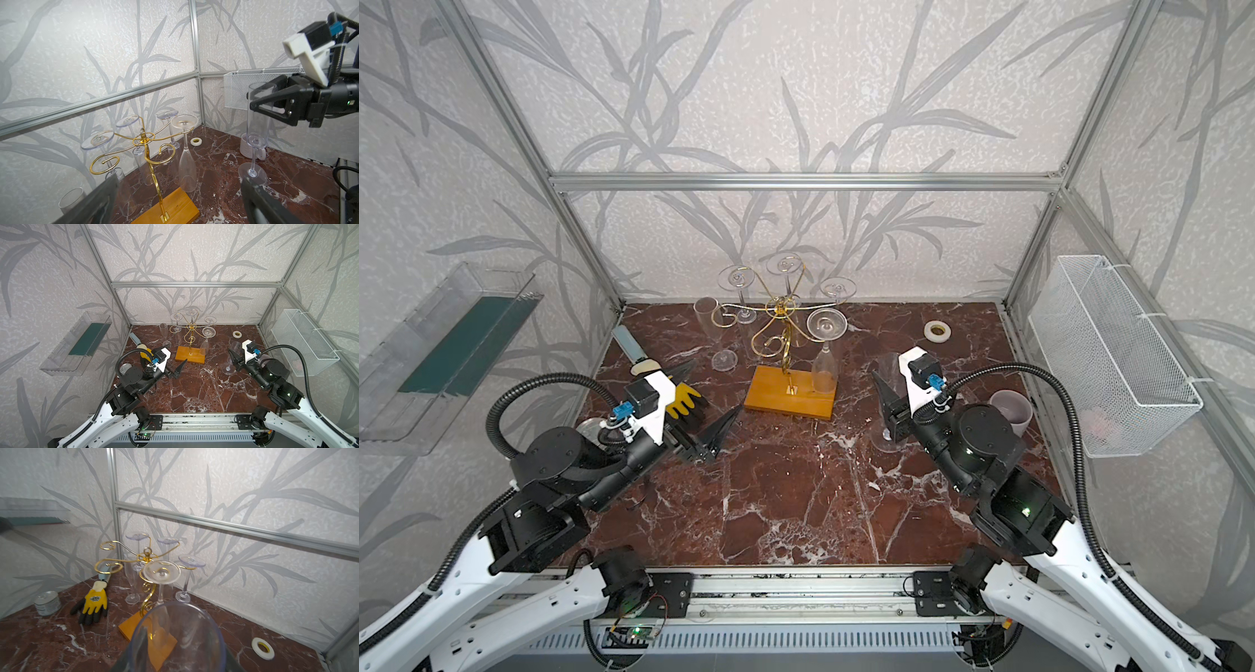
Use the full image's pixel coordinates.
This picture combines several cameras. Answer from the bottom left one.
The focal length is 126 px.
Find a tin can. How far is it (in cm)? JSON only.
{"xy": [47, 603], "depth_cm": 50.2}
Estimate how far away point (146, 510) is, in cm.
70.3
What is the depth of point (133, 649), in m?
0.071
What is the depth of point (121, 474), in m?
0.739
